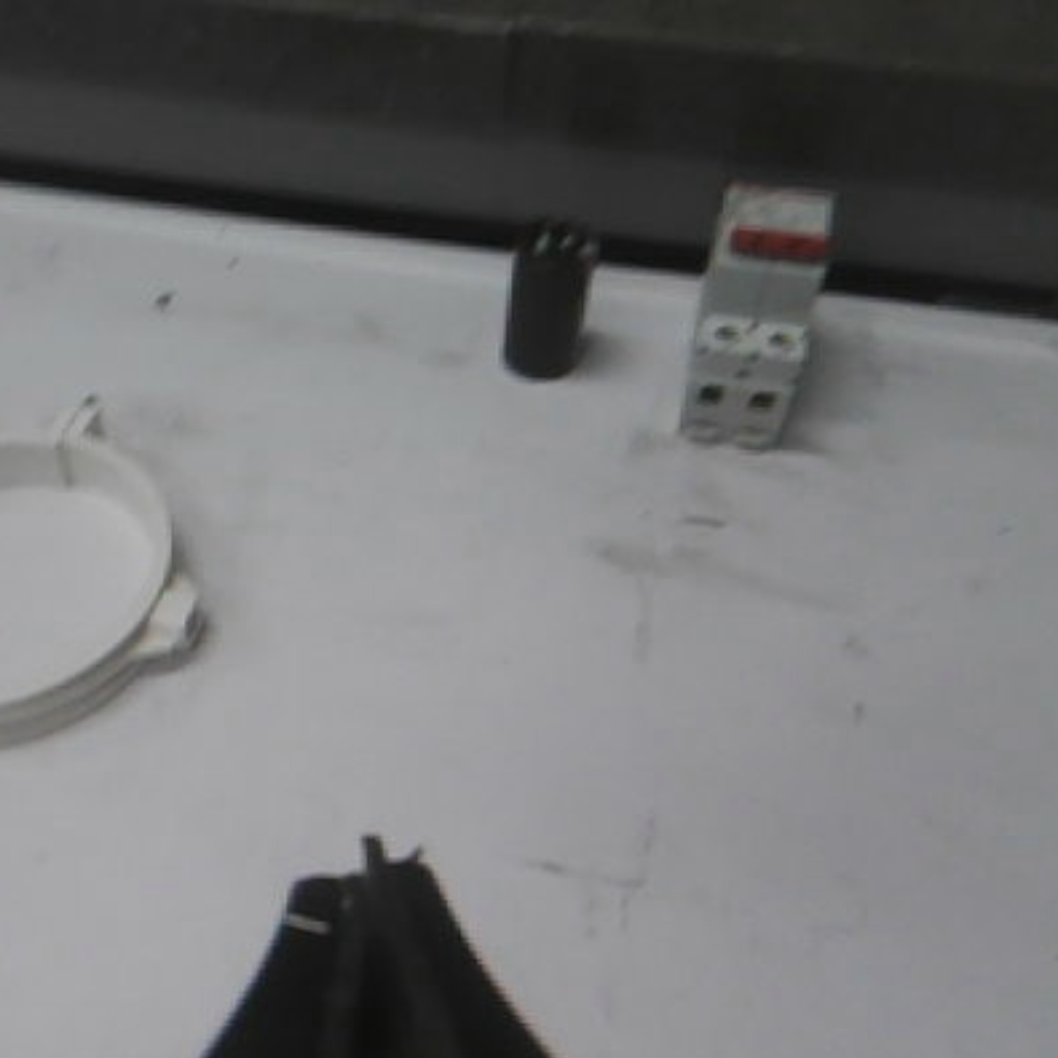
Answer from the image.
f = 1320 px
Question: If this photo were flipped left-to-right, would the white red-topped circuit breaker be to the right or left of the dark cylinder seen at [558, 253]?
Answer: left

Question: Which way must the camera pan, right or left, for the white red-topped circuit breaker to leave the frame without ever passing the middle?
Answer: left

